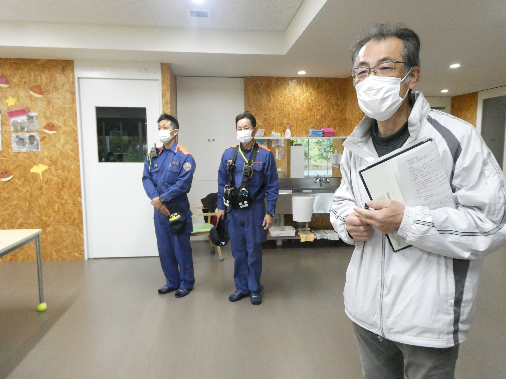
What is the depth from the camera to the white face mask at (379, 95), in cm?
105.0
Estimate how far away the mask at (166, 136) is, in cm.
326.0
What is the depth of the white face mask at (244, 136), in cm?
308.5
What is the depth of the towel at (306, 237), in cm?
536.7
